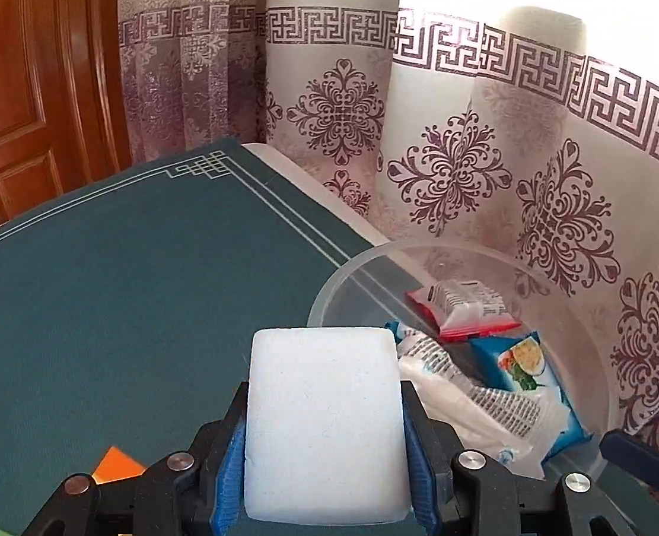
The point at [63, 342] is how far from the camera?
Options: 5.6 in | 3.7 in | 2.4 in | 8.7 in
8.7 in
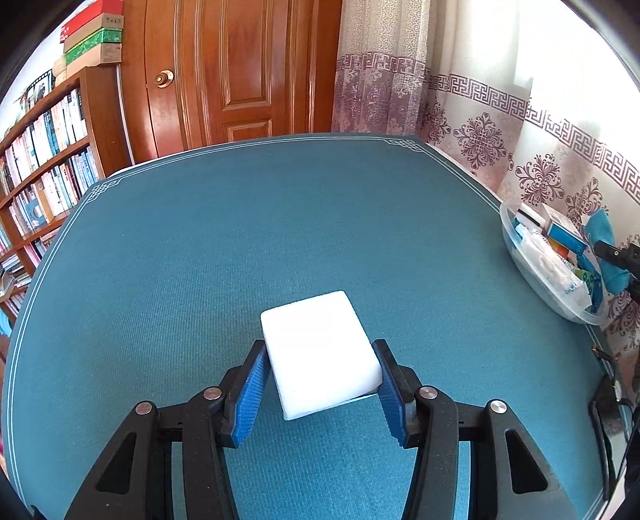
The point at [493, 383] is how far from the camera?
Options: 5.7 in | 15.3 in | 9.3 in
5.7 in
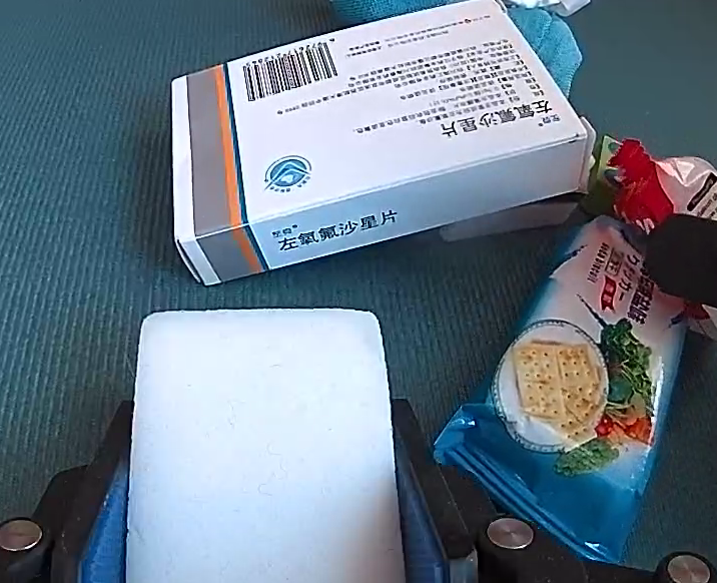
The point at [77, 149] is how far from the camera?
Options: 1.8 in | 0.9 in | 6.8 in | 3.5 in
6.8 in
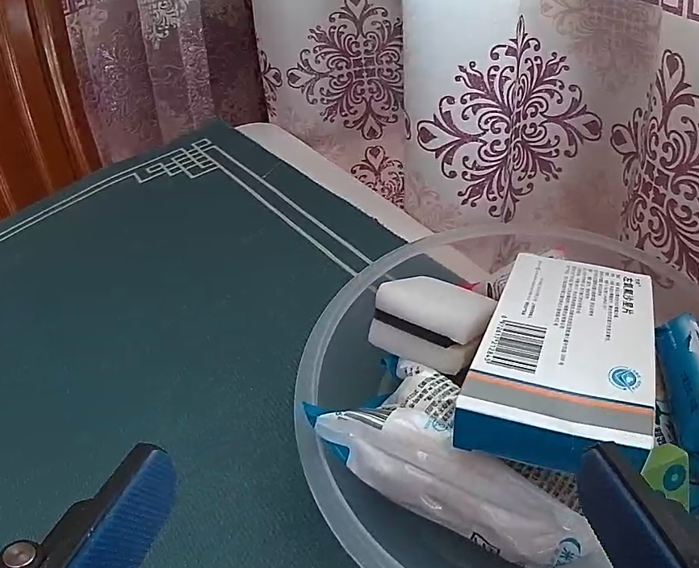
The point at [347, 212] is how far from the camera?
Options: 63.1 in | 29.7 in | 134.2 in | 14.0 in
14.0 in
